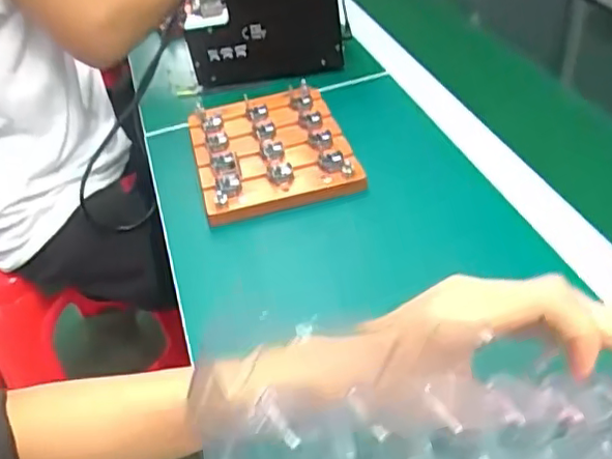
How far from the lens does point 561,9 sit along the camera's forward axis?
4.872 ft

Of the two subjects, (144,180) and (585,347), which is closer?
(585,347)

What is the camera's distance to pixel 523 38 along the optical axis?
1.521 meters

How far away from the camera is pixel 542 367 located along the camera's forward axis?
0.844 feet

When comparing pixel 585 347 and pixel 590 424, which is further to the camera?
pixel 585 347

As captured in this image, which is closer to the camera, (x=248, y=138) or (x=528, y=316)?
(x=528, y=316)

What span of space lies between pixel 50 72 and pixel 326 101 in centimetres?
32.6

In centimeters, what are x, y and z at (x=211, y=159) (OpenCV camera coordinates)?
(-9.3, -6.9, 62.1)

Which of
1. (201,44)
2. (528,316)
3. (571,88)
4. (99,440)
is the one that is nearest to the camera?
(528,316)

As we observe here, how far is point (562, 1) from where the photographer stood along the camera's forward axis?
4.841 ft

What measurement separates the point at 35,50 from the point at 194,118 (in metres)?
0.206

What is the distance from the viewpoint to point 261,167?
1.981 feet

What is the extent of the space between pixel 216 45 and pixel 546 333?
554mm

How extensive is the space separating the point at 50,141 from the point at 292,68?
31.9 cm

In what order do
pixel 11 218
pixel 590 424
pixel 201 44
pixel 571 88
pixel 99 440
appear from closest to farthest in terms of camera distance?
1. pixel 590 424
2. pixel 99 440
3. pixel 201 44
4. pixel 11 218
5. pixel 571 88

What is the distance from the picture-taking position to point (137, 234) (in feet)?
2.672

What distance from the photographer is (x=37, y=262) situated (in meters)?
0.856

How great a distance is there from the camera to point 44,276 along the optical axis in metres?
0.866

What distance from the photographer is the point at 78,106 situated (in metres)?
0.824

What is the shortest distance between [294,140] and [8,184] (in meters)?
0.399

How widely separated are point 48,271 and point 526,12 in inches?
46.28

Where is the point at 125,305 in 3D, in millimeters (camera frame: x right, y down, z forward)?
(-378, 159, 1312)

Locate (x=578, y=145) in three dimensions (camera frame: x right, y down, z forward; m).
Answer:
(0.709, -0.219, 1.676)
